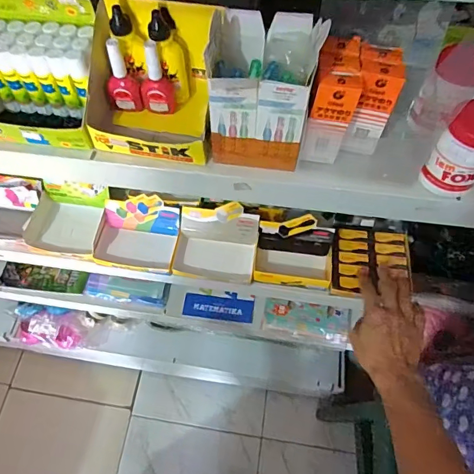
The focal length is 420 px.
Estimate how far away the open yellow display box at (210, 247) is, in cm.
73.3
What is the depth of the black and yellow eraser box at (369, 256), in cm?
70.3
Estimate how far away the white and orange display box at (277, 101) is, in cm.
42.3
